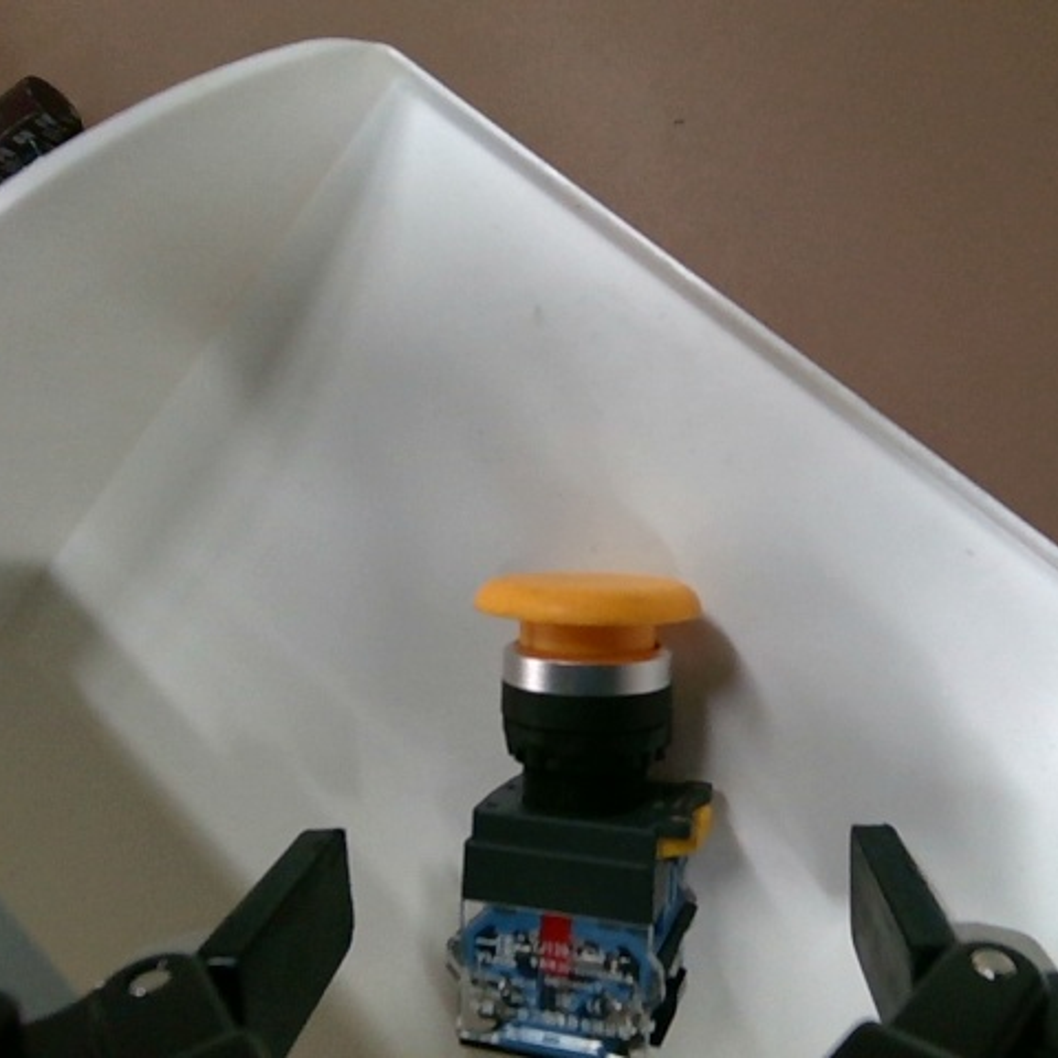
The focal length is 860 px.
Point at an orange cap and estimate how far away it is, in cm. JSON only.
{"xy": [602, 618], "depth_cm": 14.2}
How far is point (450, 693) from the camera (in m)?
0.174
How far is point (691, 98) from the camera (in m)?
0.390
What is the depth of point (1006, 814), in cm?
14.7
